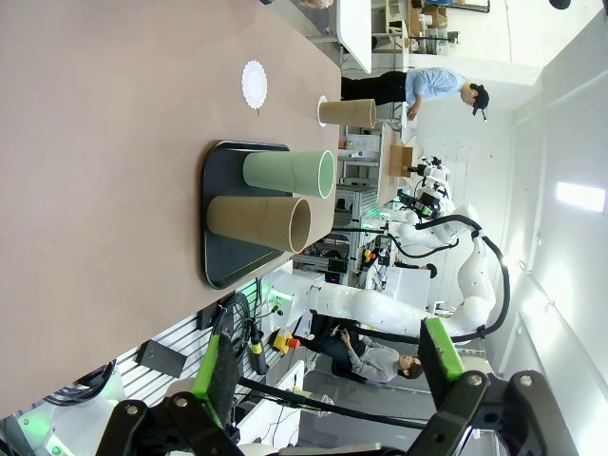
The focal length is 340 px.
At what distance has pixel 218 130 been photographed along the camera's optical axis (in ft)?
1.830

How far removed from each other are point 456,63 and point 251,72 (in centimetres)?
401.6

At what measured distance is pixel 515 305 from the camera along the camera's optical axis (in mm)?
3931

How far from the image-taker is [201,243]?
559 mm

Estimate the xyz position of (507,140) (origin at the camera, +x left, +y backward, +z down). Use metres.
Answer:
(-2.978, -4.272, -1.338)

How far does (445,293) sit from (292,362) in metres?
4.025

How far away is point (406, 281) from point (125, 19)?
8.550 ft

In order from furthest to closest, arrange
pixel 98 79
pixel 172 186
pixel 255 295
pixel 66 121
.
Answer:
pixel 255 295
pixel 172 186
pixel 98 79
pixel 66 121

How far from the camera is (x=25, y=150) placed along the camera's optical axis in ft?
0.829

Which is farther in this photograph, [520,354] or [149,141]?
[520,354]

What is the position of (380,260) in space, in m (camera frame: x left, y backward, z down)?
(-0.661, -2.888, 0.246)

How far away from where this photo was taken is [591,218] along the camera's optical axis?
7.969 ft

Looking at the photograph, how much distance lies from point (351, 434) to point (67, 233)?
3.916 meters

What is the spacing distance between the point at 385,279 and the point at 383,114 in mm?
2275

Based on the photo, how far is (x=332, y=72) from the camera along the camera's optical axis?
1.045m

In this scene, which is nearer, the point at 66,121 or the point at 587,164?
the point at 66,121

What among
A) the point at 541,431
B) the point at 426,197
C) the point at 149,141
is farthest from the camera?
the point at 426,197

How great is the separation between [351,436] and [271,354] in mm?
2913

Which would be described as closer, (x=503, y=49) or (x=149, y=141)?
(x=149, y=141)

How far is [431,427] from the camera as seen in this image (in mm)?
79

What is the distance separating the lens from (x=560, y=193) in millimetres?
3072

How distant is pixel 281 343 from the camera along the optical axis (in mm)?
1196

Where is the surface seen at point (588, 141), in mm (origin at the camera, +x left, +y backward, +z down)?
(-2825, -2468, -900)
